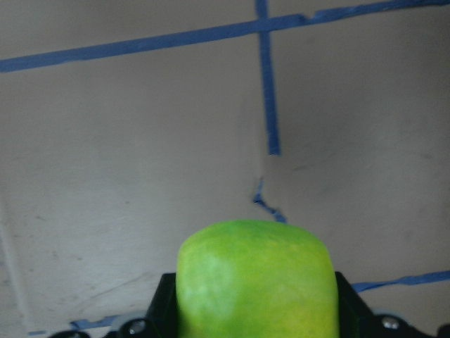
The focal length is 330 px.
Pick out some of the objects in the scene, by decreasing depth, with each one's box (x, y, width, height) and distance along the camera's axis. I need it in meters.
1. blue tape: [70, 315, 47, 15]; 0.305 m
2. blue tape: [352, 270, 98, 22]; 0.300 m
3. blue tape: [253, 180, 34, 43]; 0.285 m
4. blue tape: [255, 0, 26, 156]; 0.267 m
5. blue tape: [0, 0, 450, 73]; 0.259 m

